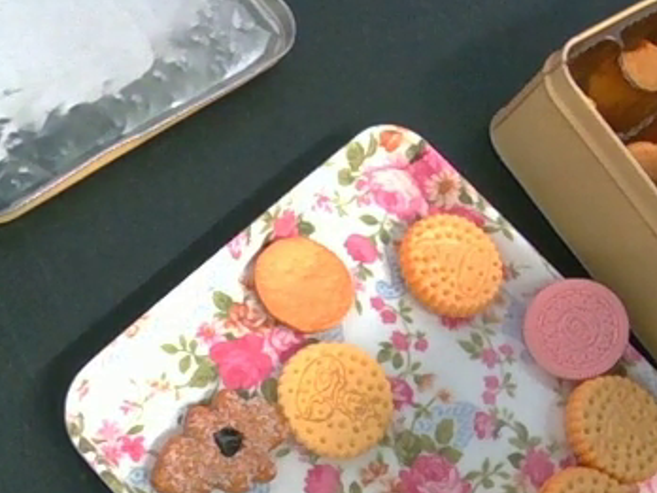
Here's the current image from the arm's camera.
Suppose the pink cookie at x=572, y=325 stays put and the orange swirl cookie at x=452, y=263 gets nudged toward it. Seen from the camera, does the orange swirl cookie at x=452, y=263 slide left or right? right
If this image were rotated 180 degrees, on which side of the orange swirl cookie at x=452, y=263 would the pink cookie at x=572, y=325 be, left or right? left
